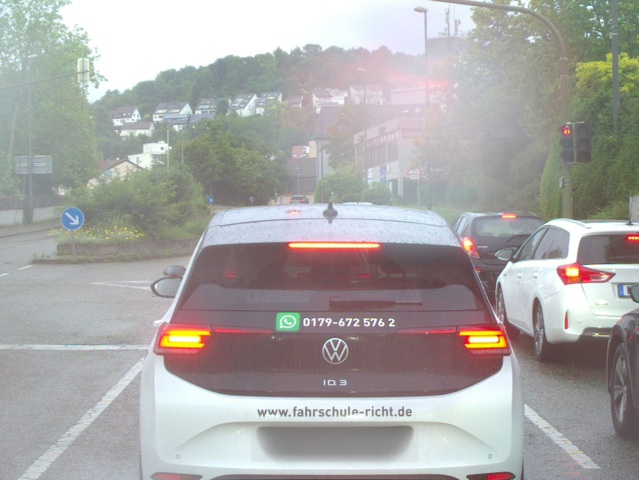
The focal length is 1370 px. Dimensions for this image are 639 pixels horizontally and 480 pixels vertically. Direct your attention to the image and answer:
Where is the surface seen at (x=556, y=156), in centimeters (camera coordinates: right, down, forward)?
(730, -254, 4202)

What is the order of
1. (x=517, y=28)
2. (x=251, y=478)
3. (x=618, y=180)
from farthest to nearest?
1. (x=517, y=28)
2. (x=618, y=180)
3. (x=251, y=478)

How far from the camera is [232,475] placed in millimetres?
5747

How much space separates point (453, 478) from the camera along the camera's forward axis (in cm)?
578

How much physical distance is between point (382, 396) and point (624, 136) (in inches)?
1068

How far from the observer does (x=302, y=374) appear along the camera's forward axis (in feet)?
19.0

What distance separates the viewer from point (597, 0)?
54626mm

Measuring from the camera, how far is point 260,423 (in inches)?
225

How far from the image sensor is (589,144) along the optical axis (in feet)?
94.8

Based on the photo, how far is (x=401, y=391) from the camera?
5749mm

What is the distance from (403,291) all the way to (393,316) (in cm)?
11

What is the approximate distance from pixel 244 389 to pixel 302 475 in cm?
45

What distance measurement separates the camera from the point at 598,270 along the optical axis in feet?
42.9

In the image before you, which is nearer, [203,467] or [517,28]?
[203,467]

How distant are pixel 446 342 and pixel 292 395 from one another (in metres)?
0.70

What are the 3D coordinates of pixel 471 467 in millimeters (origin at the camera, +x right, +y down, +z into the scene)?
(641, 948, 5769)

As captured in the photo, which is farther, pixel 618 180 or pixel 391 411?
pixel 618 180

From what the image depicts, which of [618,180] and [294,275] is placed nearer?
[294,275]

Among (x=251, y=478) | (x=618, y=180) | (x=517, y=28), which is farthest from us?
(x=517, y=28)

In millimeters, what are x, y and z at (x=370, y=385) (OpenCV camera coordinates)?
(215, 605, 5728)

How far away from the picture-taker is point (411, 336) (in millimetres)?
5671

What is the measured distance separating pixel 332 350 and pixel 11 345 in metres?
10.3

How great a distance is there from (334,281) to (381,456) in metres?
0.75
